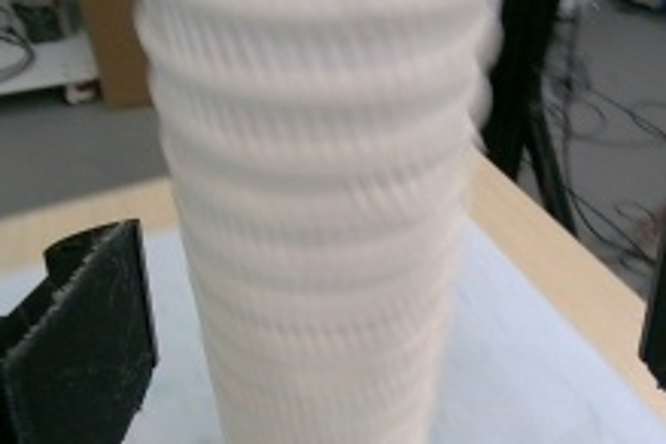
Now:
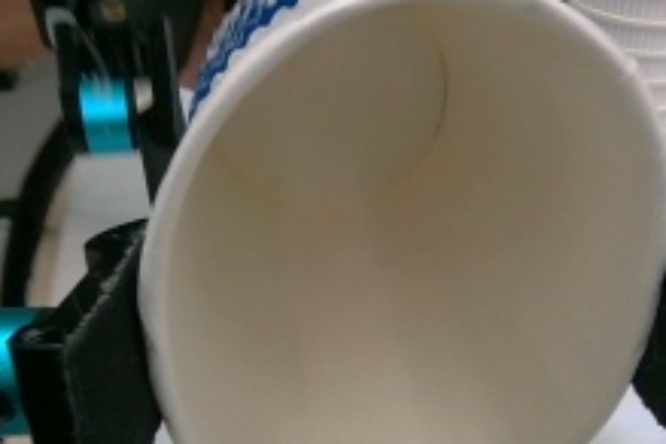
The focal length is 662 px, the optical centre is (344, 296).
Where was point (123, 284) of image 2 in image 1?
on the gripper
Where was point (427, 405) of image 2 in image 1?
out of view
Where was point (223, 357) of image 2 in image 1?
out of view
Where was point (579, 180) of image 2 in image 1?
out of view
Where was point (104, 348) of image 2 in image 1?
on the gripper
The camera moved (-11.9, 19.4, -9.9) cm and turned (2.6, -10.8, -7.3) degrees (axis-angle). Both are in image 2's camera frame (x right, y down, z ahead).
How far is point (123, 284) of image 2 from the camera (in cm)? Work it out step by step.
Same point in image 1: it moves with the camera, so can't triangulate
Depth ≈ 8.8 cm
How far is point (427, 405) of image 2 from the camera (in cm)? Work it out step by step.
Same point in image 1: out of view, so can't triangulate
Depth ≈ 13.6 cm
